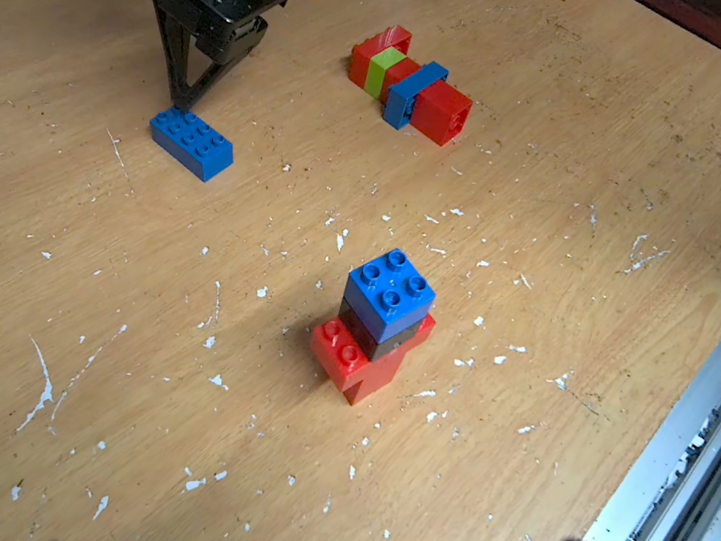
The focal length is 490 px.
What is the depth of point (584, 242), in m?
0.400
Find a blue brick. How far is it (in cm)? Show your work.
Position in the image: (192, 143)
Opposite edges: (159, 113), (225, 169)
Span in the image = √((225 - 159)² + (169 - 113)²) = 87 px
True span ≈ 6.8 cm
Distance from the camera = focal length · true span / span in the image = 490 · 6.8 / 87 = 38.3 cm
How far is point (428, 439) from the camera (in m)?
0.300
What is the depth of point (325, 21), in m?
0.526
